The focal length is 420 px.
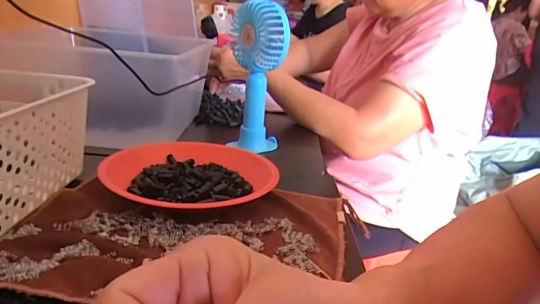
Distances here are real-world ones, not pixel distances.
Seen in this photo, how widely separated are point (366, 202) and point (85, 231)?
2.165ft

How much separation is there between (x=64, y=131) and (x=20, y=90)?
0.108 m

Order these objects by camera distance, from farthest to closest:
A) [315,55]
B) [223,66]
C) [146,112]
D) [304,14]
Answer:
1. [304,14]
2. [315,55]
3. [223,66]
4. [146,112]

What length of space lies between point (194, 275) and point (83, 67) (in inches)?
21.99

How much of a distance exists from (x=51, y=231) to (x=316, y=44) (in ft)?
2.931

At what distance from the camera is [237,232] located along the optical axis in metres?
0.404

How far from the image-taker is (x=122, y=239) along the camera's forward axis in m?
0.373

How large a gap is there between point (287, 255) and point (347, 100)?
2.015 feet

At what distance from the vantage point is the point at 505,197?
0.323m

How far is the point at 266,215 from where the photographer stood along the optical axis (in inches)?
17.23

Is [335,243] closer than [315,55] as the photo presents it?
Yes

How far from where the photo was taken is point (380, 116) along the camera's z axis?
0.776 meters

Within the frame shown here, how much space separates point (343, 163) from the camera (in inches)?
37.24

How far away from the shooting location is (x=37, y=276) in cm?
30.3

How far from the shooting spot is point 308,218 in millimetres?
443

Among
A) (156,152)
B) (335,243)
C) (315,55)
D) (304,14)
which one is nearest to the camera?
(335,243)

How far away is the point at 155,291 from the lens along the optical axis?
151mm

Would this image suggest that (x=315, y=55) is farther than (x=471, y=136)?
Yes

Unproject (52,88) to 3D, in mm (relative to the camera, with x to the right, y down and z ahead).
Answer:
(-263, -77, 505)

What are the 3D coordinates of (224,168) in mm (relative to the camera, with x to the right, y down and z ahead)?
(-58, 21, 539)

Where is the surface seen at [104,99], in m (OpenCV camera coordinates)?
(-0.281, -0.089, 0.710)

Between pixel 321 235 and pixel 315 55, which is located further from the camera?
pixel 315 55

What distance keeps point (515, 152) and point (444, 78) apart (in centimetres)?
123.1
